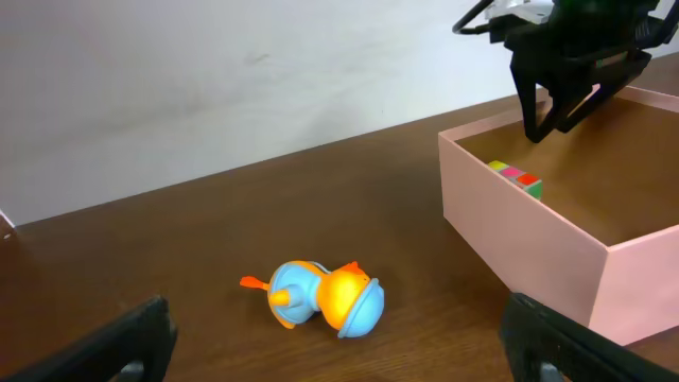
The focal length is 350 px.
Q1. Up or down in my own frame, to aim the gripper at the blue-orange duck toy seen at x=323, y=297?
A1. down

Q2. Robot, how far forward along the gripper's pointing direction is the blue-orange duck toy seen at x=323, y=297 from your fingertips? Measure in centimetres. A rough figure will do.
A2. 14

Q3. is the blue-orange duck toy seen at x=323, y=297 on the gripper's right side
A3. no

